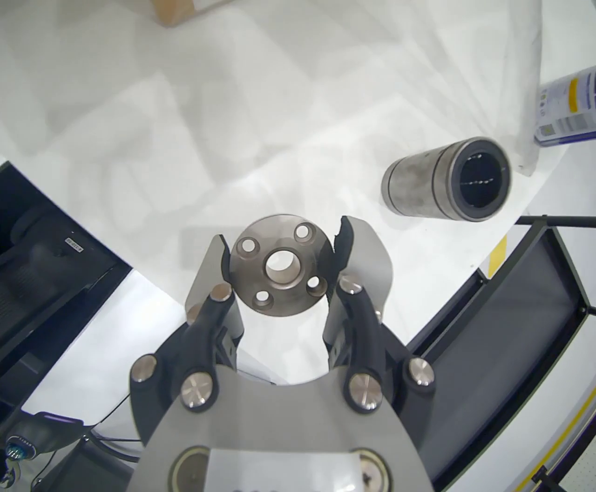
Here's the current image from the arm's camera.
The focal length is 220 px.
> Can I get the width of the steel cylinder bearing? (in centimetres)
4.8cm
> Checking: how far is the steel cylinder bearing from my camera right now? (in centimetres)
13.2cm
